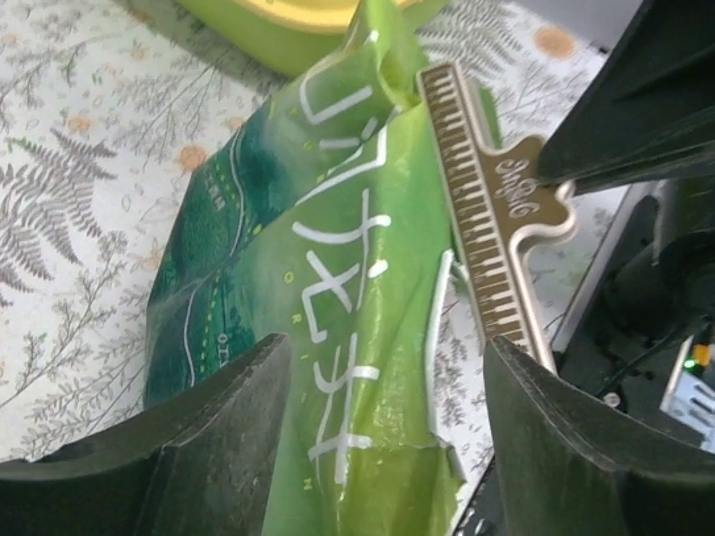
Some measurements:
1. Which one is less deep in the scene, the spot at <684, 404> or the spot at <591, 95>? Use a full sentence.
The nearer to the camera, of the spot at <684, 404> and the spot at <591, 95>, is the spot at <591, 95>.
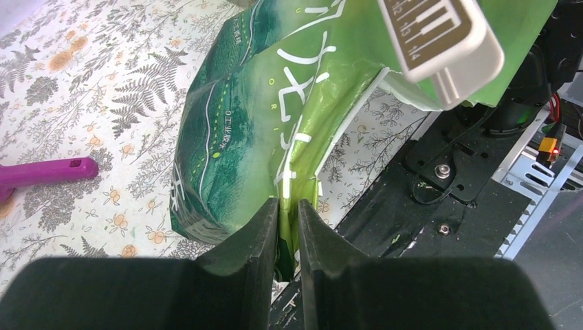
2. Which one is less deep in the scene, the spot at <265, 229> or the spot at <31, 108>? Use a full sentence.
The nearer to the camera, of the spot at <265, 229> and the spot at <31, 108>, is the spot at <265, 229>.
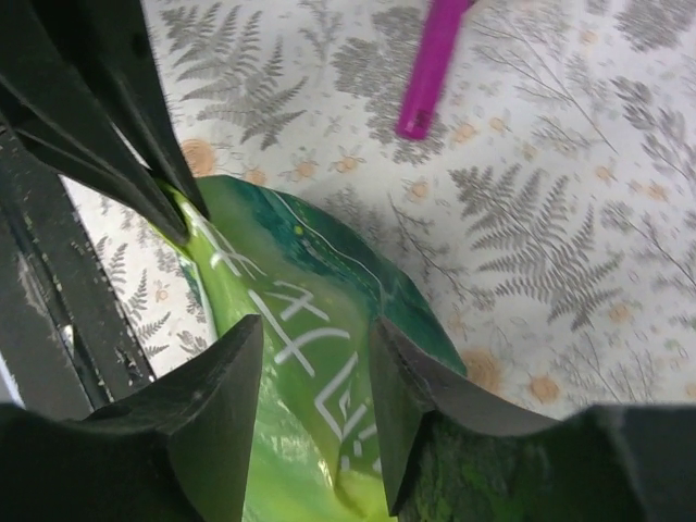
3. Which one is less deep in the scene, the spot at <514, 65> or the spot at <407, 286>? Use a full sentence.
The nearer to the camera, of the spot at <514, 65> and the spot at <407, 286>, is the spot at <407, 286>.
